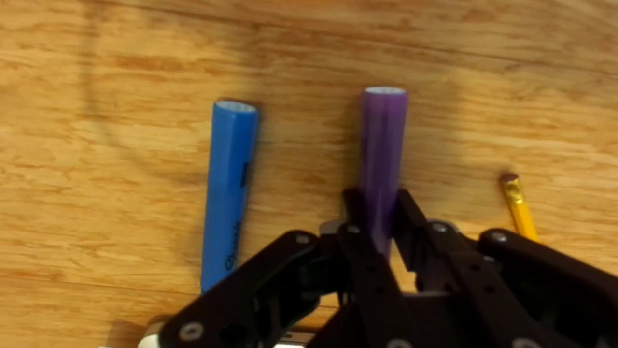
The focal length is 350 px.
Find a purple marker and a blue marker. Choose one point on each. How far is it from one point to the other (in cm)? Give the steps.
Purple marker: at (384, 135), depth ≈ 14.4 cm
Blue marker: at (227, 193), depth ≈ 15.2 cm
Offset in the image plane ≈ 7.0 cm
Depth offset = 15.2 - 14.4 = 0.8 cm
Straight-line distance = sqrt(offset in the image plane^2 + depth offset^2) = sqrt(7.0^2 + 0.8^2) = 7.0 cm
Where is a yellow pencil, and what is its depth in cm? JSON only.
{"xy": [521, 208], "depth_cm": 16.9}
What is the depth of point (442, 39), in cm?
14.5
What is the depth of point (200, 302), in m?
0.092
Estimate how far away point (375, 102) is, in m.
0.140
